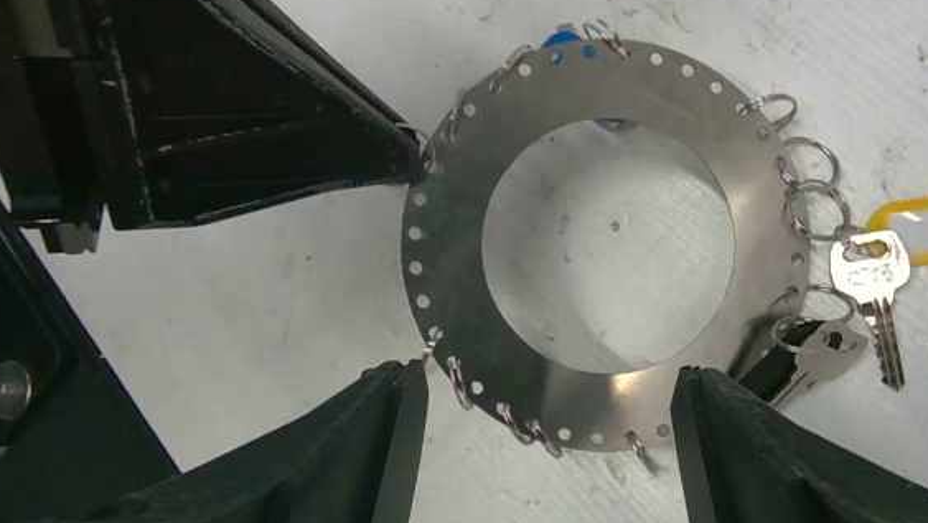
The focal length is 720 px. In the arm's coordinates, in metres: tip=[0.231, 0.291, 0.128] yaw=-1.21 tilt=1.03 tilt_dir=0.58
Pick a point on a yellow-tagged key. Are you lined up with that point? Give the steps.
Yellow-tagged key: at (877, 284)
Spot straight below the gripper: (656, 379)
Gap right in the picture ≈ 0.074 m
Gap up in the picture ≈ 0.032 m
Picture right, in the arm's axes = (cos(yaw), sin(yaw)) = (cos(-1.21), sin(-1.21)) = (0.353, -0.936)
Picture up, in the arm's axes = (-sin(yaw), cos(yaw)) = (0.936, 0.353)
Move = gap right × picture right + gap up × picture up = 0.074 × (0.353, -0.936) + 0.032 × (0.936, 0.353) = (0.056, -0.058) m
Target = tip + move = (0.231, 0.291) + (0.056, -0.058) = (0.287, 0.233) m
Distance to move = √(0.056² + (-0.058)²) = 0.081 m
Lined up (within 0.02 m)? 0.081 ≥ 0.02, so no
